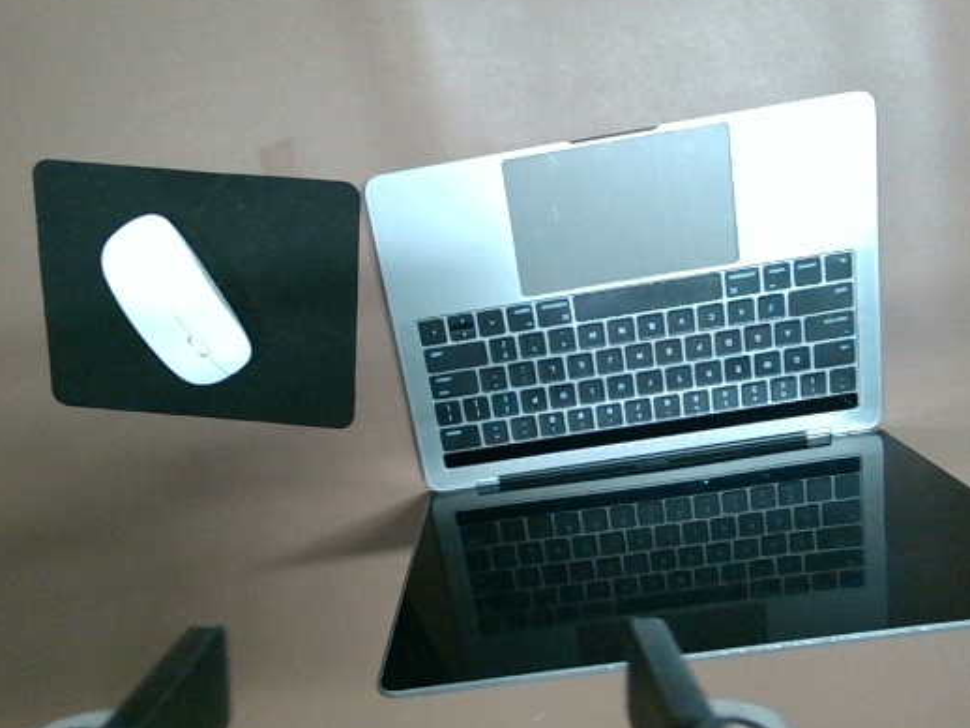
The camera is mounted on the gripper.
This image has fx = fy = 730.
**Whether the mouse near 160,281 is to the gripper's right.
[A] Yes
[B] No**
B

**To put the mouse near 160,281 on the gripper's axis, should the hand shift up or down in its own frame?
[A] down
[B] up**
B

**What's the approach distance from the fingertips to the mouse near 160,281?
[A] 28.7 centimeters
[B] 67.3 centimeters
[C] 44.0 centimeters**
A

